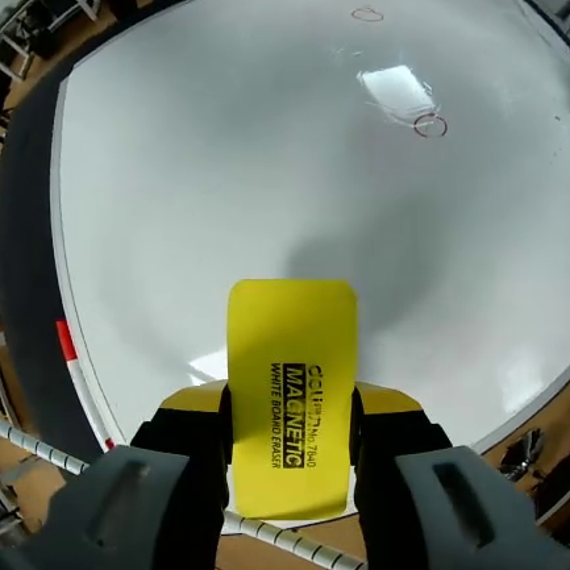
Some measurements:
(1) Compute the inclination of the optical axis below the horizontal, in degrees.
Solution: 85
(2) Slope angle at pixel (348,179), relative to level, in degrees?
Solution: 0
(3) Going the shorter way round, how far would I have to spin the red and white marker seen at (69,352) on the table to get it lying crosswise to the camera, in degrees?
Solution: 70
